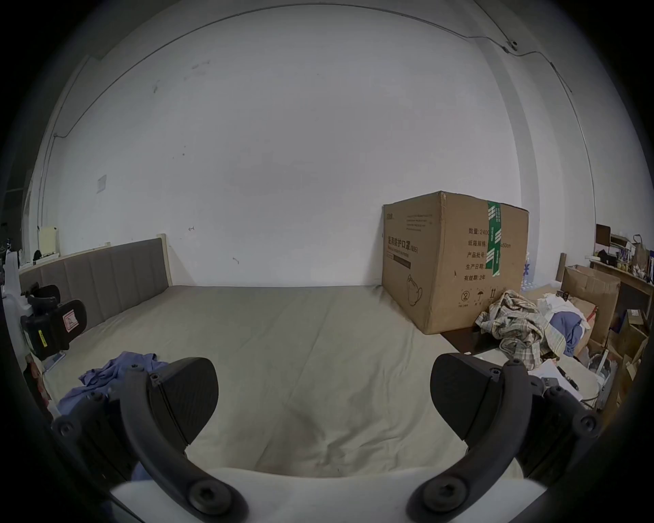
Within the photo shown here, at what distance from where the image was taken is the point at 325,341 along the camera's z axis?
23.83 inches

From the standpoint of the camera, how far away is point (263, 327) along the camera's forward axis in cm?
68.1

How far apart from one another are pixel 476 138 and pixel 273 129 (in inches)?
57.57

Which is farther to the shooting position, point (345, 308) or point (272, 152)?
point (272, 152)

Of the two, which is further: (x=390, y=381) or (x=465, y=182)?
(x=465, y=182)

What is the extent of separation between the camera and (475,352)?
455mm

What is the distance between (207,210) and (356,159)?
38.74 inches

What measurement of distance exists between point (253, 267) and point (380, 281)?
80.6cm

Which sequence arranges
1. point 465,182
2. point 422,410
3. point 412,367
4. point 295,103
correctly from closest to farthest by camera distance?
point 422,410
point 412,367
point 295,103
point 465,182

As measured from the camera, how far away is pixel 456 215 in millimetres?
529

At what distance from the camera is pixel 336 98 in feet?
3.083

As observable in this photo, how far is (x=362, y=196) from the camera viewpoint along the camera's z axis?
1088 mm

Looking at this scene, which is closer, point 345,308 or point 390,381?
point 390,381

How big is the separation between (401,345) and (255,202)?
3.456 ft

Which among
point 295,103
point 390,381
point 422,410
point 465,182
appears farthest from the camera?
point 465,182

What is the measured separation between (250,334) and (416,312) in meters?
0.633

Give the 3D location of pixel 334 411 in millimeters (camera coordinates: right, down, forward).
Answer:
(16, 318, 333)

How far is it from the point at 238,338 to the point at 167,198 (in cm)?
120.1

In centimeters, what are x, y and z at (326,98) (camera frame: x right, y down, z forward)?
(-0.2, -103.5, 93.8)

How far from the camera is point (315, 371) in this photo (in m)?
0.461

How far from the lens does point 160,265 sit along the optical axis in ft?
3.373

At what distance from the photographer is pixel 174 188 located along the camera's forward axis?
1027 mm

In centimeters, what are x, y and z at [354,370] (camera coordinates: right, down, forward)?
(7.3, 29.1, 46.6)
